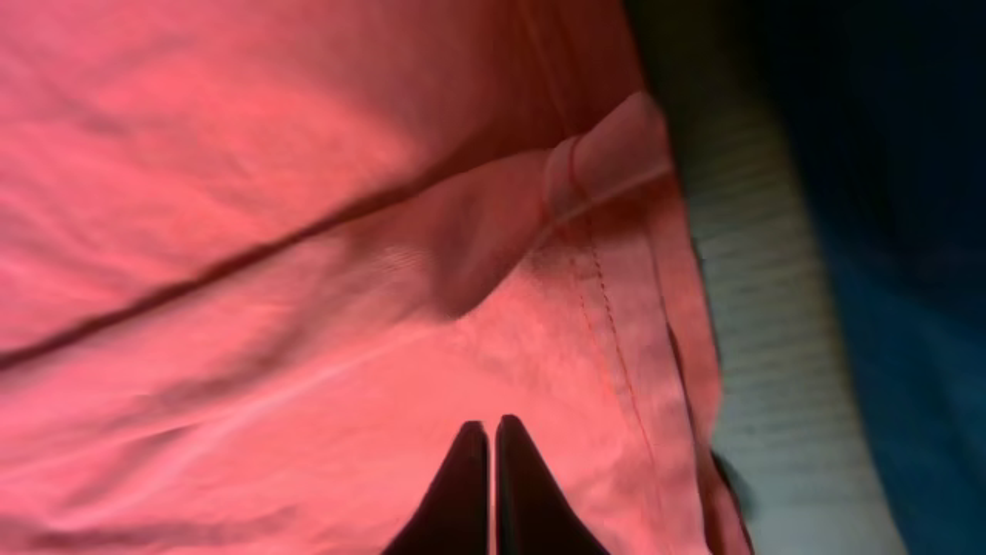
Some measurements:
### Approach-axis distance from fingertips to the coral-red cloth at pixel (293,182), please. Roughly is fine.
2 in

